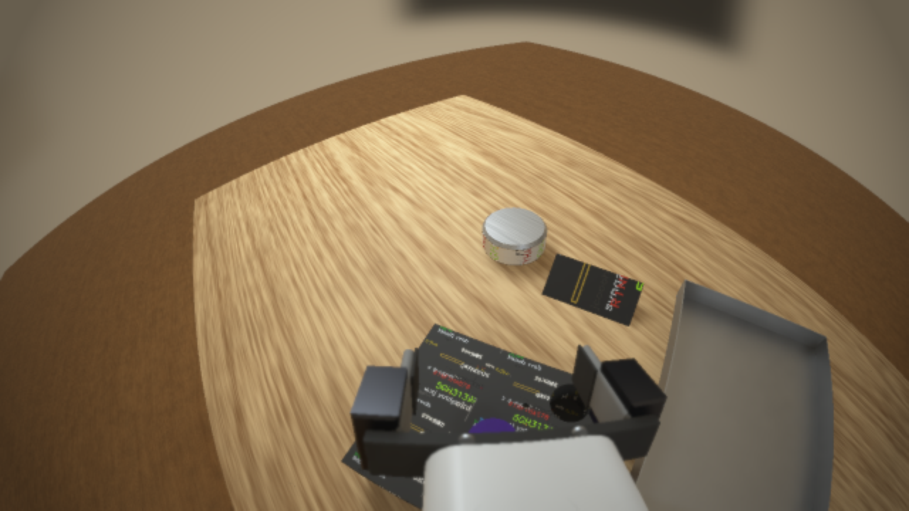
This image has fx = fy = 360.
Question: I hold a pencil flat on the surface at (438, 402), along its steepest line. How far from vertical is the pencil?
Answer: 90°.

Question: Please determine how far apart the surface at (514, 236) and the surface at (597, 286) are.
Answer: 118 mm.

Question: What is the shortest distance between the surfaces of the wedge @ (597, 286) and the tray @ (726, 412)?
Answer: 51 mm.

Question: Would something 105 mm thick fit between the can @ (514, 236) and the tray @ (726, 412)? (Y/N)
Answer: Y.

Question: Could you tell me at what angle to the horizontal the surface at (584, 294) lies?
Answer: 38°.

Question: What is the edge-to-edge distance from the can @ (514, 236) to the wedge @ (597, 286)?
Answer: 26 mm.

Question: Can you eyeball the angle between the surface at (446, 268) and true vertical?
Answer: 90°.

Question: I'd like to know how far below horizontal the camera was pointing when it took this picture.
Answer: 44°.

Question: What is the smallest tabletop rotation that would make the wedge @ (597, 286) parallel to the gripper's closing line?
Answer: 32°.

